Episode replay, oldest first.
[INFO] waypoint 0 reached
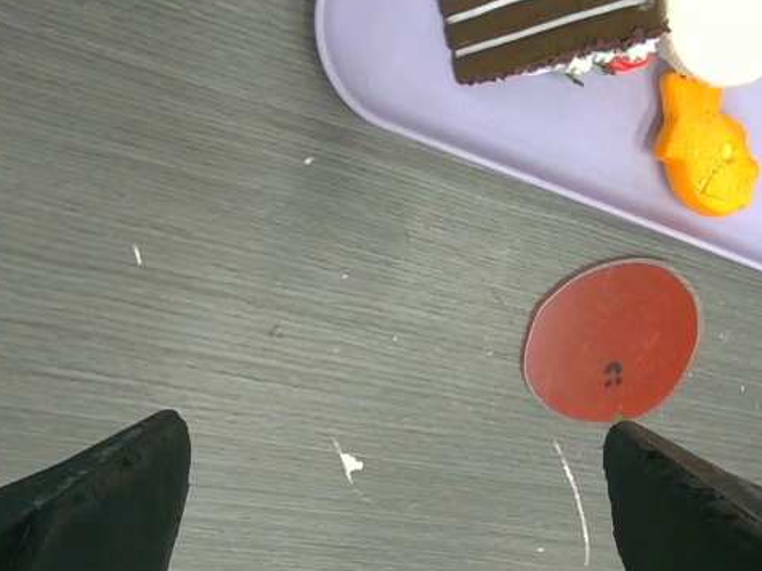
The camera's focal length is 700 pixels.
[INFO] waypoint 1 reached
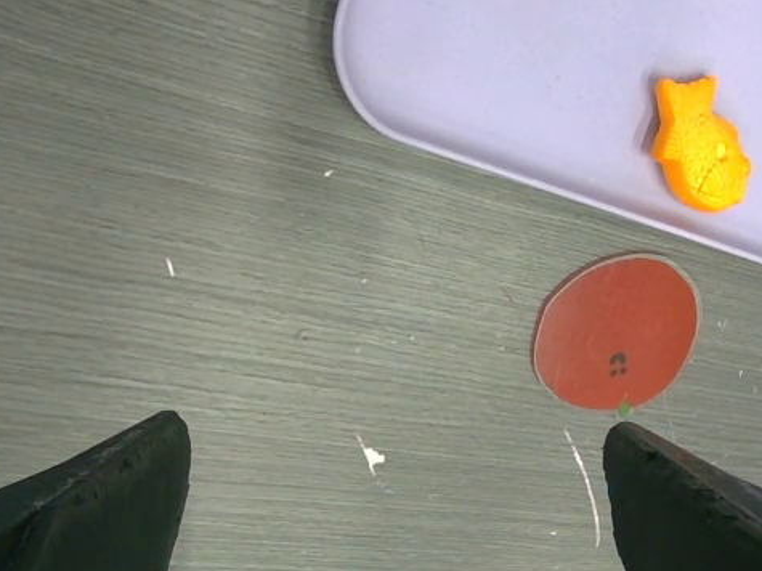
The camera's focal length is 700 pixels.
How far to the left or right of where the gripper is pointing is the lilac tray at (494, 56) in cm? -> 3.8 cm right
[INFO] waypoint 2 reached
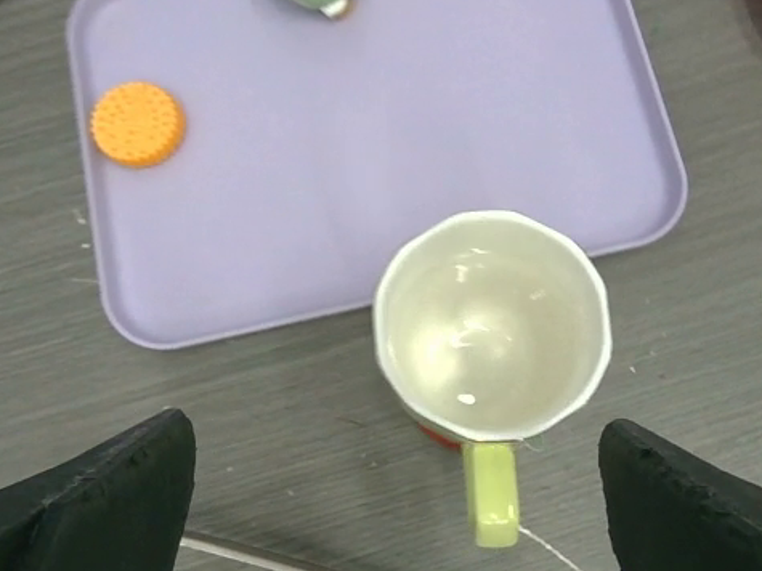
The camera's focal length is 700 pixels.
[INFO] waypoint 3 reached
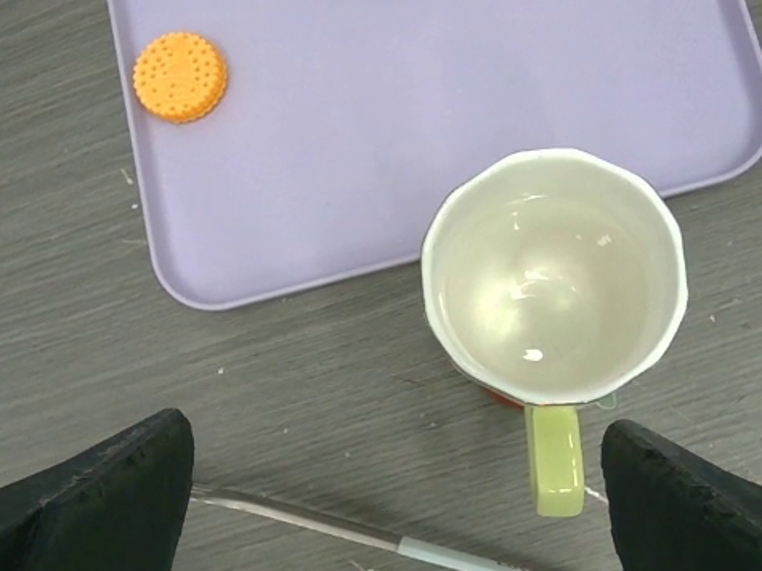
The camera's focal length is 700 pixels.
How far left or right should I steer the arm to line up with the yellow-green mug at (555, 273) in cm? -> 7.2 cm right
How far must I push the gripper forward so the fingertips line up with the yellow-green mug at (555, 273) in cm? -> 14.8 cm
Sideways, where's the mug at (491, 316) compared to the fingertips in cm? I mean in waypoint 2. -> 4.5 cm right
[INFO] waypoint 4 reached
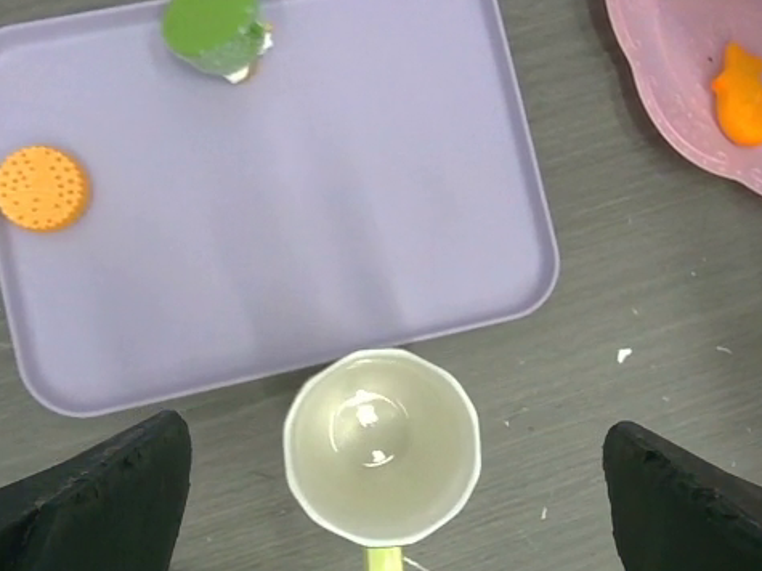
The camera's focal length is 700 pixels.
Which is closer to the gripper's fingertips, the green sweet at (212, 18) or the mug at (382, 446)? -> the mug
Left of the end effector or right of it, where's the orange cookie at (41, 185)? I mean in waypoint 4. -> left
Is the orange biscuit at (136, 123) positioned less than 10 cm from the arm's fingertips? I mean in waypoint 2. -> nope
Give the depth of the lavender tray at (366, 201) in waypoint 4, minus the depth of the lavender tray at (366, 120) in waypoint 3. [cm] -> 5.3 cm
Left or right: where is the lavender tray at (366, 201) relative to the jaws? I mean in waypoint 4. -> left
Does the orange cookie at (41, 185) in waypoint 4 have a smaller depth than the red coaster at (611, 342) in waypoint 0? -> nope
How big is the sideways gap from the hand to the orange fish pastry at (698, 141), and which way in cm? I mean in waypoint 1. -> 12.4 cm right
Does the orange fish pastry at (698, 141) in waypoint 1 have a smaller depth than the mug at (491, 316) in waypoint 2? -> yep
